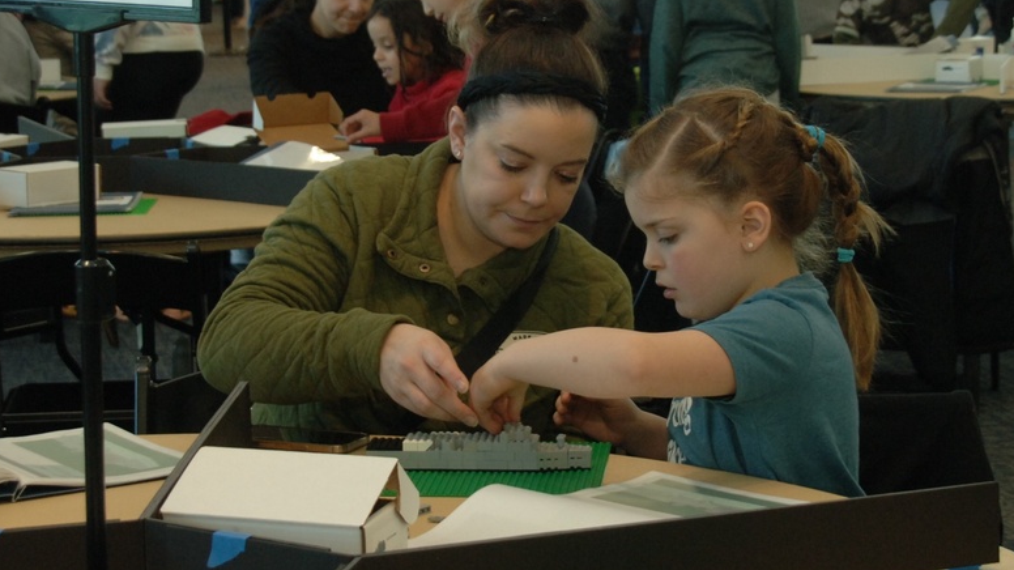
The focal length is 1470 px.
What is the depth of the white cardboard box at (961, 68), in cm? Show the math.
Opposite edges: (934, 70), (982, 70)
Physical span ≈ 16.9 cm
Span in the image = 982 − 934 = 48 px
Depth = focal length × physical span ÷ span in the image = 1470 × 16.9 ÷ 48 = 517.6 cm
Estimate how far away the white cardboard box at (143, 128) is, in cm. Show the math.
Opposite edges: (100, 129), (186, 128)
Physical span ≈ 24.3 cm
Span in the image = √((186 − 100)² + (129 − 128)²) = 86 px
Depth = focal length × physical span ÷ span in the image = 1470 × 24.3 ÷ 86 = 415.4 cm
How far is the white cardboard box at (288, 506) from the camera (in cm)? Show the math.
Opposite edges: (170, 488), (420, 508)
Physical span ≈ 20.6 cm
Span in the image = √((420 − 170)² + (508 − 488)²) = 251 px
Depth = focal length × physical span ÷ span in the image = 1470 × 20.6 ÷ 251 = 120.6 cm
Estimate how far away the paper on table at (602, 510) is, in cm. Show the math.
Opposite edges: (409, 545), (802, 503)
Physical span ≈ 35.8 cm
Span in the image = √((802 − 409)² + (545 − 503)²) = 395 px
Depth = focal length × physical span ÷ span in the image = 1470 × 35.8 ÷ 395 = 133.2 cm
